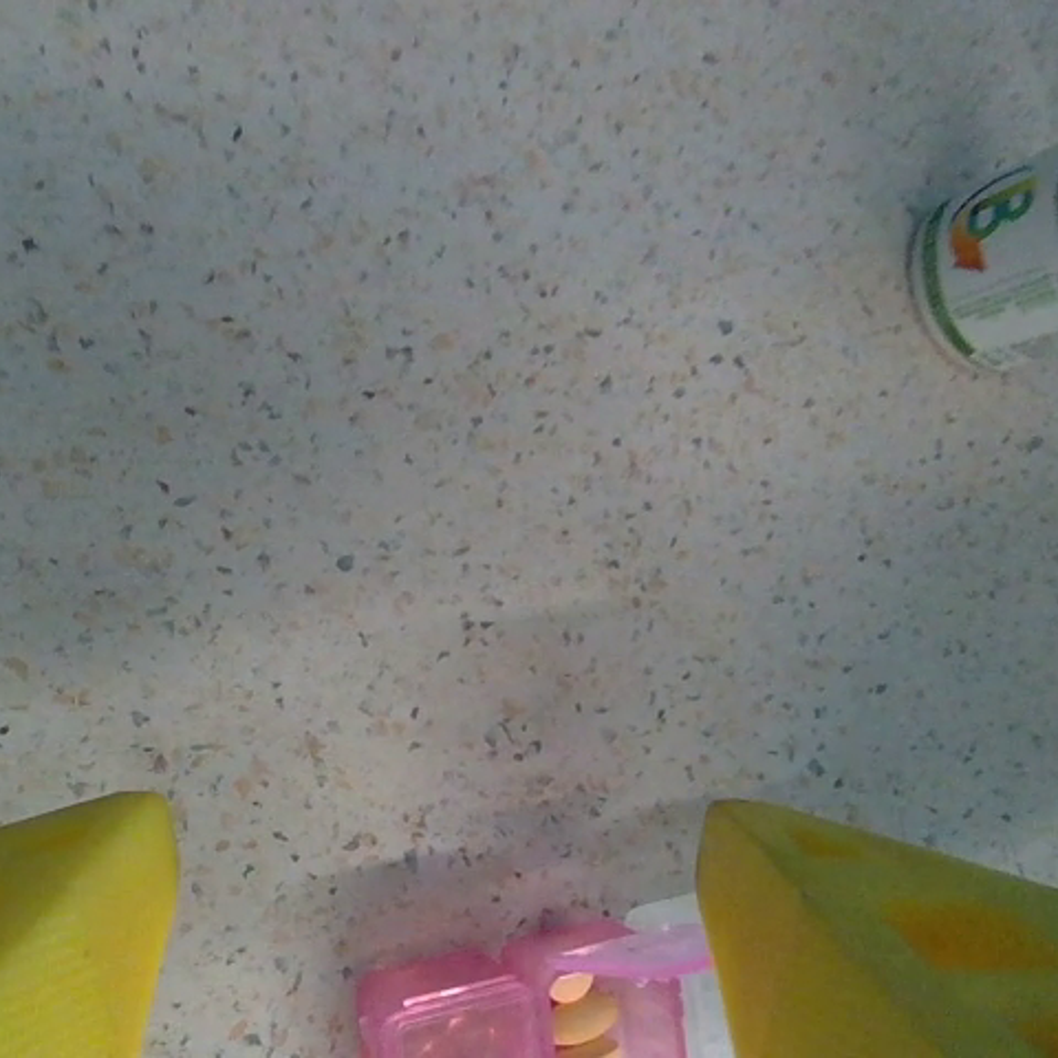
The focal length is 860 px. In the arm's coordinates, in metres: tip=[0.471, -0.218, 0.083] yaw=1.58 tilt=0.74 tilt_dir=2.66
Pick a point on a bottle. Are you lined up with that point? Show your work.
Bottle: at (1019, 258)
Going straight down, the gripper lands at: (289, 771)
Gap right in the picture ≈ 0.163 m
Gap up in the picture ≈ 0.115 m
Picture right, in the arm's axes = (cos(yaw), sin(yaw)) = (cos(1.58), sin(1.58)) = (-0.009, 1.000)
Picture up, in the arm's axes = (-sin(yaw), cos(yaw)) = (-1.000, -0.009)
Move = gap right × picture right + gap up × picture up = 0.163 × (-0.009, 1.000) + 0.115 × (-1.000, -0.009) = (-0.116, 0.162) m
New position = tip + move = (0.471, -0.218) + (-0.116, 0.162) = (0.355, -0.056) m
Length of the move = √((-0.116)² + 0.162²) = 0.199 m
Lined up (within 0.02 m)? 0.199 ≥ 0.02, so no
